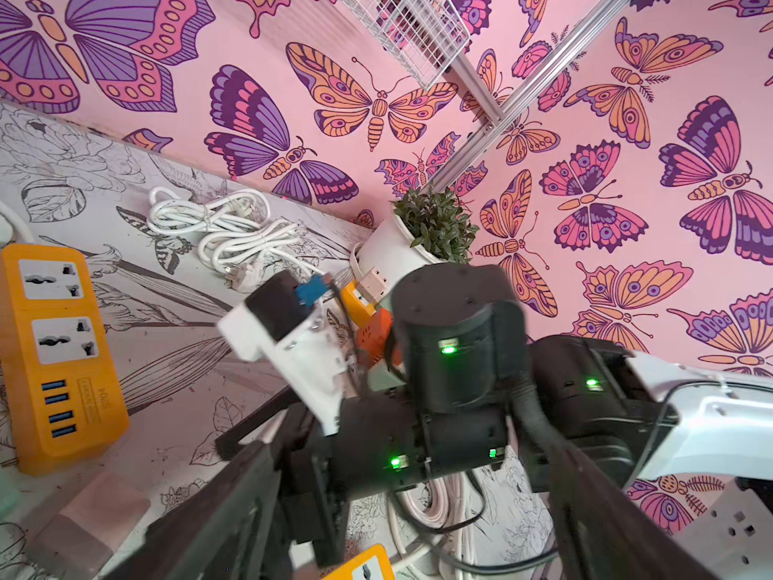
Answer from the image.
Q1. Along the approach vector, what's the offset from the TCP to the orange power strip at (69, 416)? (in millimetres)
A1. 103 millimetres

Q2. Lateral offset, tool tip to the orange power strip at (69, 416)? (in millimetres)
A2. left by 234 millimetres

